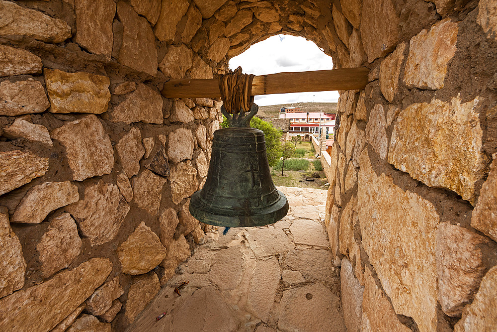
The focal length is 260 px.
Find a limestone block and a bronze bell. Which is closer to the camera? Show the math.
Limestone block: pixel (440, 145), depth ≈ 86.3 cm
Bronze bell: pixel (238, 182), depth ≈ 127.8 cm
Depths: 86.3 < 127.8
Closer: limestone block
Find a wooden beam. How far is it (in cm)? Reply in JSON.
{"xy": [274, 84], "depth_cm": 152.1}
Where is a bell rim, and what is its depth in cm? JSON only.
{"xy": [239, 214], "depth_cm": 119.8}
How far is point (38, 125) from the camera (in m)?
1.212
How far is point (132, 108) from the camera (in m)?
1.703
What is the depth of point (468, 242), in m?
0.770
